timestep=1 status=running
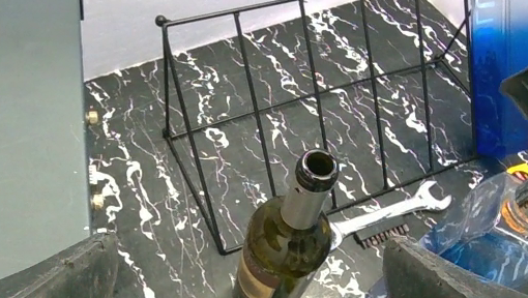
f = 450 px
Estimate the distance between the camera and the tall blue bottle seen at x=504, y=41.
about 61.9 centimetres
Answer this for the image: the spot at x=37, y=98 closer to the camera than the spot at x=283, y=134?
yes
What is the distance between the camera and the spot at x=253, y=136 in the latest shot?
about 66.6 centimetres
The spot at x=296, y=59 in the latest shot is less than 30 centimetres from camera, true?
no
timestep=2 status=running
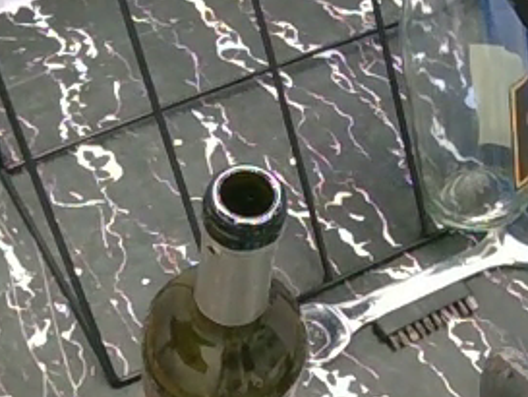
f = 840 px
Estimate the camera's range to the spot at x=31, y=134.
about 64.4 centimetres
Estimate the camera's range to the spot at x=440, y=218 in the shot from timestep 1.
about 62.7 centimetres
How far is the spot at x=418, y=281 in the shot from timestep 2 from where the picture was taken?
about 60.1 centimetres
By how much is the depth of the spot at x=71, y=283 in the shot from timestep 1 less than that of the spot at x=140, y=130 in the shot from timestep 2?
55.1 centimetres
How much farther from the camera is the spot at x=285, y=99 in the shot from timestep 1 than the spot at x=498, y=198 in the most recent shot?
12.7 centimetres
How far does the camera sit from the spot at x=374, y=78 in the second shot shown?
about 71.6 centimetres
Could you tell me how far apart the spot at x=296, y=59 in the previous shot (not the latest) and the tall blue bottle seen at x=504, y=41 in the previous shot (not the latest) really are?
about 31.0 centimetres
